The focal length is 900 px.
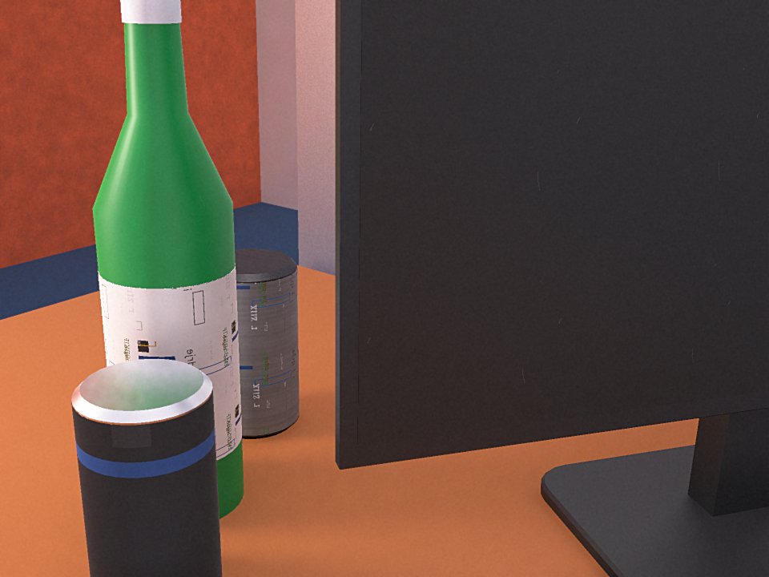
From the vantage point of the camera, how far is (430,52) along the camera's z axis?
0.380m

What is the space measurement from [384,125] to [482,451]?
306 mm

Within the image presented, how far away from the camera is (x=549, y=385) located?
1.490 feet

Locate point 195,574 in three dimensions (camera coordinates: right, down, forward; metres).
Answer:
(-0.093, 0.141, 0.444)

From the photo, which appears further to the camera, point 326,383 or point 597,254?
point 326,383

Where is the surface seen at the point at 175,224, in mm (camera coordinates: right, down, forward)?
(-109, -33, 468)

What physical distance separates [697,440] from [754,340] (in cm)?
8.5

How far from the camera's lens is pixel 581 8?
1.291ft

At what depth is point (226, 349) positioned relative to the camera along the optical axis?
51.2 cm

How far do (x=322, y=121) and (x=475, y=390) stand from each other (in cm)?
69.2

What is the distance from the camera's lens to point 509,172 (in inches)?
16.10

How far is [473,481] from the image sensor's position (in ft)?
1.917

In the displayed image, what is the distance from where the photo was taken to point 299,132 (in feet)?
3.621

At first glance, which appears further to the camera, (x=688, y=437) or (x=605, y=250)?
(x=688, y=437)

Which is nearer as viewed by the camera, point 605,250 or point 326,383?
point 605,250

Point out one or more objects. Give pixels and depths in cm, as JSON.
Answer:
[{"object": "bottle", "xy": [170, 235], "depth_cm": 46.9}]

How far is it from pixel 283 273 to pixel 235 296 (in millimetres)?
87

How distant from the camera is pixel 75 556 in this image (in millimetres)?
502
